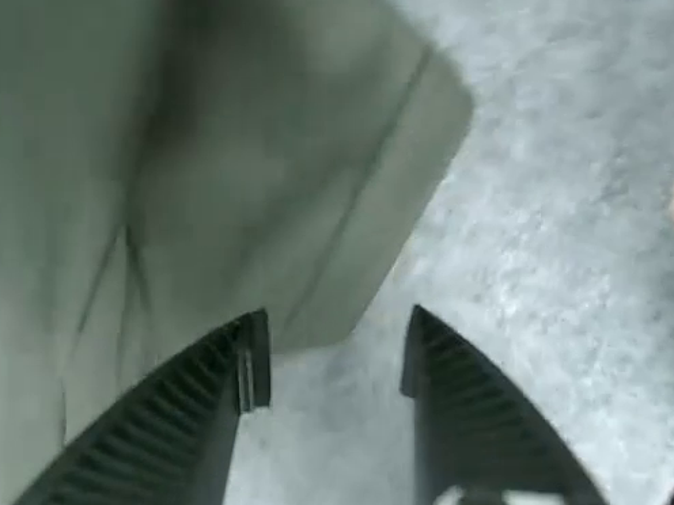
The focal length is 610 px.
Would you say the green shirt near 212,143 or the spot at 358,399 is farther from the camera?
spot at 358,399

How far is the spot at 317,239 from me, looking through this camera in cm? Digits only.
17.8

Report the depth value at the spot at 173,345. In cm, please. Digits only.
19.1

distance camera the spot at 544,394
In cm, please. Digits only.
20.8

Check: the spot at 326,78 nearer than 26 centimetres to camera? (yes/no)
Yes.

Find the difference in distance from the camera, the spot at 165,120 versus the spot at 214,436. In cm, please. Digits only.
6.0

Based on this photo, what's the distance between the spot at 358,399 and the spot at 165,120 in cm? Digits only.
10.9

